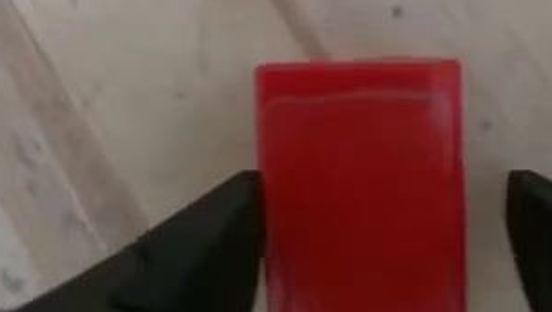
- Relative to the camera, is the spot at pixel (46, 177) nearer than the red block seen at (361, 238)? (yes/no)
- No.
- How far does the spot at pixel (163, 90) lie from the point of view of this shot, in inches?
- 4.6 inches.
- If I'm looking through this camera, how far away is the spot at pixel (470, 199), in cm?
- 11.5 centimeters.
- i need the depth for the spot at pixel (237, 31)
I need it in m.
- 0.114 meters.
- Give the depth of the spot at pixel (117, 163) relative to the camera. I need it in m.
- 0.121 meters.
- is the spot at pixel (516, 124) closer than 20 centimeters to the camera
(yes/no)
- Yes.
